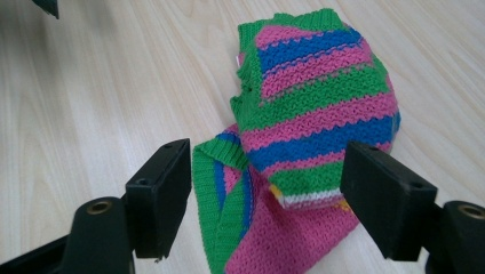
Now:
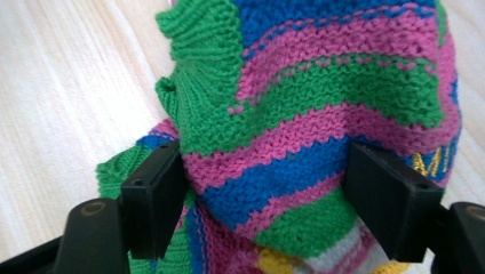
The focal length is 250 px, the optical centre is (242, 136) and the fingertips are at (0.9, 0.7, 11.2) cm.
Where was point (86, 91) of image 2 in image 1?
[184, 110]
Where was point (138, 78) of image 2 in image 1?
[216, 103]
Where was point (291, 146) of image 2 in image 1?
[305, 132]
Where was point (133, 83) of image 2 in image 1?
[212, 106]
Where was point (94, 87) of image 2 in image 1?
[189, 107]
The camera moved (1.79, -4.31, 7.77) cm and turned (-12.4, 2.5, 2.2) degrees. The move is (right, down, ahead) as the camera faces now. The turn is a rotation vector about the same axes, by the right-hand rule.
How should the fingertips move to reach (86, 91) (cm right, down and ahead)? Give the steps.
In image 1: (184, 110)
Lens distortion: small
Corrected for the turn = (184, 110) rotated by (12.4, -2.5, -2.2) degrees = (167, 55)
Disparity in x = 167 - 86 = 81 px
Pixels from centre = 167 - 242 = -75 px
Depth = (focal length * move right - pixels from centre * move ahead) / disparity = (250 * 1.79 - (-75) * 7.77) / 81 = (447.5 - (-582.75)) / 81 = 1030.25 / 81 = 12.7 cm
Right of the camera = (x - centre x) * depth / focal length = (86 - 242) * 12.7 / 250 = -7.9 cm
Down from the camera = (y - centre y) * depth / focal length = (91 - 136) * 12.7 / 250 = -2.3 cm
Offset = (right, down, depth) - fingertips = (-7.9, -2.3, 12.7) - (0.9, 0.7, 11.2) = (-8.8, -3.0, 1.5) cm
If I closed now, would that point be between the fingertips? no
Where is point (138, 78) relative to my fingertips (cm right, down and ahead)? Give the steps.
In image 1: (216, 103)
Lens distortion: small
Corrected for the turn = (216, 103) rotated by (12.4, -2.5, -2.2) degrees = (201, 46)
Disparity in x = 201 - 138 = 63 px
Pixels from centre = 201 - 242 = -41 px
Depth = (focal length * move right - pixels from centre * move ahead) / disparity = (250 * 1.79 - (-41) * 7.77) / 63 = (447.5 - (-318.57)) / 63 = 766.07 / 63 = 12.2 cm
Right of the camera = (x - centre x) * depth / focal length = (138 - 242) * 12.2 / 250 = -5.1 cm
Down from the camera = (y - centre y) * depth / focal length = (78 - 136) * 12.2 / 250 = -2.8 cm
Offset = (right, down, depth) - fingertips = (-5.1, -2.8, 12.2) - (0.9, 0.7, 11.2) = (-6.0, -3.5, 1.0) cm
If I closed now, would that point be between the fingertips? no
